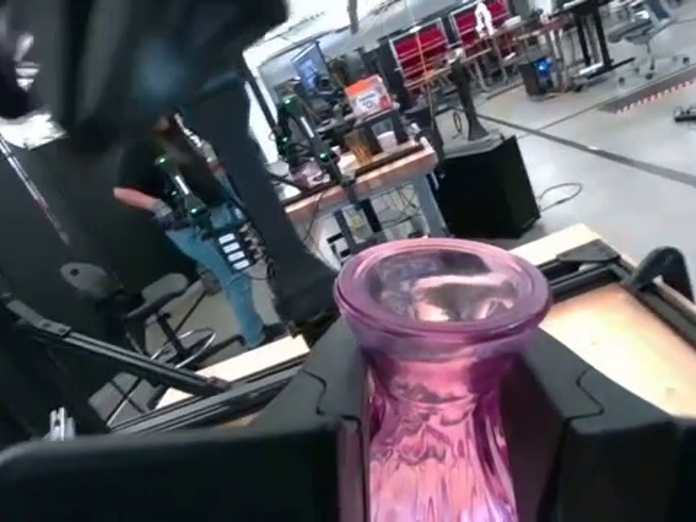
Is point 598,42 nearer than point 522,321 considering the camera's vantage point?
No

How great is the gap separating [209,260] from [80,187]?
55.33 inches

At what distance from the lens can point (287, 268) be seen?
55.4 cm

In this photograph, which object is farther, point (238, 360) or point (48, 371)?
point (238, 360)

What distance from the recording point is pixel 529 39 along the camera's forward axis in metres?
4.437

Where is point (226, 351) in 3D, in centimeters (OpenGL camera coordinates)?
(-71.1, -53.7, -284.8)

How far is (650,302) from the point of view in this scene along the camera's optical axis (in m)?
0.467

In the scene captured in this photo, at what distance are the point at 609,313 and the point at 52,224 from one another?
3123 mm

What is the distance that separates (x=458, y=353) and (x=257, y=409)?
604mm

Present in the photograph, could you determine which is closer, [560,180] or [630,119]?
[560,180]

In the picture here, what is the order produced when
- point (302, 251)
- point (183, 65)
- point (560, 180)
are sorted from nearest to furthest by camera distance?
point (183, 65), point (302, 251), point (560, 180)

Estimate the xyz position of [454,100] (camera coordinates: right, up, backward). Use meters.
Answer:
(0.902, 1.349, -3.895)

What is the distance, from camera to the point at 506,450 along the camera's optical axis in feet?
0.282

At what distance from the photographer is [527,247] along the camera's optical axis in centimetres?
71.2

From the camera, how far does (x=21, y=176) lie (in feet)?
9.073

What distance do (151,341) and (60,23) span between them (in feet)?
11.308

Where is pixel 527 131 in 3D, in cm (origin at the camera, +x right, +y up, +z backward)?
(168.8, 122.1, -430.5)

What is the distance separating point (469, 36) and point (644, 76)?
1.597m

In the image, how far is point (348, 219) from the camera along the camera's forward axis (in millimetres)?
2993

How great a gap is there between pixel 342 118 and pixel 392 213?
1.048 metres

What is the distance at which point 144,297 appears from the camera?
2.792 metres

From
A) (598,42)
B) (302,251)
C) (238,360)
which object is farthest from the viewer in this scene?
(598,42)

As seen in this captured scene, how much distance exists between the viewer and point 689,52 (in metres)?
3.746
